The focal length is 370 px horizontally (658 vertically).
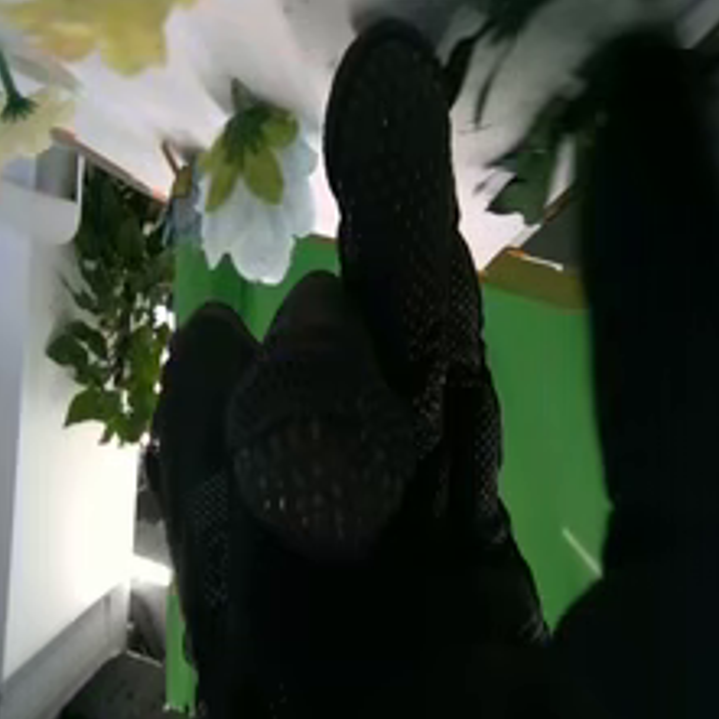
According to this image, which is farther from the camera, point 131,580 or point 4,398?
point 131,580

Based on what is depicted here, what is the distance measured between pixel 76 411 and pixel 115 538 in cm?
86.9

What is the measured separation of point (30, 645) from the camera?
7.645 feet

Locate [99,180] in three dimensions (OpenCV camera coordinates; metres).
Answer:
(-1.622, -0.627, 2.291)

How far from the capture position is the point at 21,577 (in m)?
2.23

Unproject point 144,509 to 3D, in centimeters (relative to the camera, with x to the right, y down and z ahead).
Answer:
(-199.2, 78.2, 341.5)

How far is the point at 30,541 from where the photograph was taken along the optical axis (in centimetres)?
226.2

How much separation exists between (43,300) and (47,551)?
3.017 feet

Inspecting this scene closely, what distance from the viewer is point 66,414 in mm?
2406

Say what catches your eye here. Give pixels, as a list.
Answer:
- white-petalled flower [261, 216]

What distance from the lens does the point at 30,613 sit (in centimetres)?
230.4

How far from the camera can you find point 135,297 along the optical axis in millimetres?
2442

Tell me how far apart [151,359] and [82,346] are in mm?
392

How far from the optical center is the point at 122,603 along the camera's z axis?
310.1 centimetres

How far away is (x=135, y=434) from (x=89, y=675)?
1.14m

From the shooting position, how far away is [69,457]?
2477 millimetres
